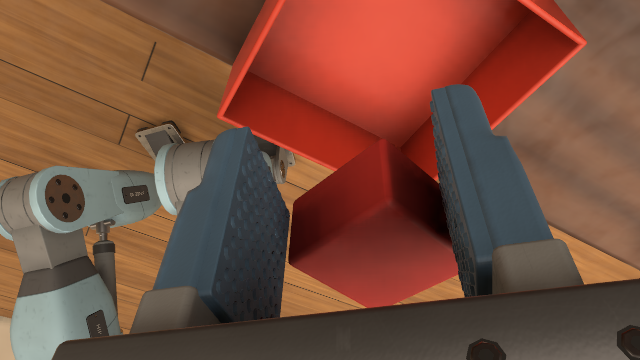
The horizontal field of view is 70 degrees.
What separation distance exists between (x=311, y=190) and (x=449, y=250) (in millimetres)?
46

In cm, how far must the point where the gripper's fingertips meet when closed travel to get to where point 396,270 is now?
3.5

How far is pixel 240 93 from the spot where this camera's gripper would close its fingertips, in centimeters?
14.9

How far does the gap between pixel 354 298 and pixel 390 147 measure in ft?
0.16

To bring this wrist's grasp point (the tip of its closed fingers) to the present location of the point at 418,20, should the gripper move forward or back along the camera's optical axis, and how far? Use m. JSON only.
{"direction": "forward", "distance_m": 0.124}

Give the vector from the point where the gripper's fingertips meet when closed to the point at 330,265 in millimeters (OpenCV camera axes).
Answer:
(-6, 31, 1)

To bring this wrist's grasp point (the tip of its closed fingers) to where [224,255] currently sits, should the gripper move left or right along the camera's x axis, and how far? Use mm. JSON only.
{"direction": "left", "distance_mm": 29}

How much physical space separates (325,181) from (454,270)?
0.152 ft

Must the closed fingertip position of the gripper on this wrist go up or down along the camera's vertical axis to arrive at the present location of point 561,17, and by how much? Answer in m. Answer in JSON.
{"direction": "up", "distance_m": 0.070}

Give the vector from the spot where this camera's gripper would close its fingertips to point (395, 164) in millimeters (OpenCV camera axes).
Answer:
(12, 2, -6)

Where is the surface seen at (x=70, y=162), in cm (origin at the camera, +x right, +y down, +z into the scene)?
(-78.2, -5.5, 142.3)

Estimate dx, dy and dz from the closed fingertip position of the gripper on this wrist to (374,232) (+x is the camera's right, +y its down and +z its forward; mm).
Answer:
(6, 20, -10)

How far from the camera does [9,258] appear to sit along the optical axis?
5.913ft

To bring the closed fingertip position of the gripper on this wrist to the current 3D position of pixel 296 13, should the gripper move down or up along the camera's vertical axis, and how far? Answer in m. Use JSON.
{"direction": "up", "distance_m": 0.087}

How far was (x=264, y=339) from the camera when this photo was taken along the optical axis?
6.8cm

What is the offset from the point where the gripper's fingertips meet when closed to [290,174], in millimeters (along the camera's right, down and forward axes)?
(-102, -11, 1300)

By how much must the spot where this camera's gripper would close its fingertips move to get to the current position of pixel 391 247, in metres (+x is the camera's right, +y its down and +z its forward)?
(0.011, 0.024, -0.006)

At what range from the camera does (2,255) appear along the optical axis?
1.79m

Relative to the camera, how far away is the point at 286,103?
280 mm

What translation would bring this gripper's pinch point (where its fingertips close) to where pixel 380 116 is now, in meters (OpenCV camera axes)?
(0.031, -0.036, 0.171)
